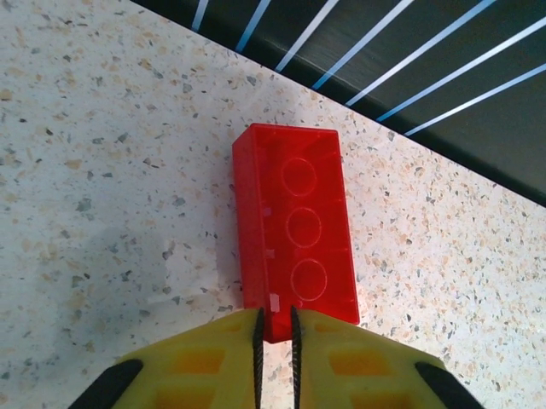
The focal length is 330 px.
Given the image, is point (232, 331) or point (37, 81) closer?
point (232, 331)

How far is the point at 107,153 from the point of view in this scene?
104mm

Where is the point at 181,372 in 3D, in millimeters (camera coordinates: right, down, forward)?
(-17, 31, 60)

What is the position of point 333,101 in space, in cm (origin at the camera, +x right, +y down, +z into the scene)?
(2.6, -4.5, 14.6)

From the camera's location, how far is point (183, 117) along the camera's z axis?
0.381ft

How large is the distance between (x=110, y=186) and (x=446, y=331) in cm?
15.3

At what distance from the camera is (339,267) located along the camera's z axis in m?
0.114

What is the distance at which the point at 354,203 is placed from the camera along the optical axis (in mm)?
141

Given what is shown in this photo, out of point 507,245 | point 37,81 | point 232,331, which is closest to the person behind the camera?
point 232,331

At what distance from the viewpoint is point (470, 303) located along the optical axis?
160mm

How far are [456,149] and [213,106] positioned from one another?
0.127 metres

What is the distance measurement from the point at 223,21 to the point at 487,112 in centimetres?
11.5

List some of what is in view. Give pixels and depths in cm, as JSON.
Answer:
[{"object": "red lego", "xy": [294, 231], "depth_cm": 11.5}]

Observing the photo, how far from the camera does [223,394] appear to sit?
5.3 cm

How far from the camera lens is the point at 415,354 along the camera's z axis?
0.211 feet

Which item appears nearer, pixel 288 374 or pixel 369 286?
pixel 288 374

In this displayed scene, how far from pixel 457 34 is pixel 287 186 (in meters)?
0.075

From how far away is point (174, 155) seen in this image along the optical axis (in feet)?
0.369
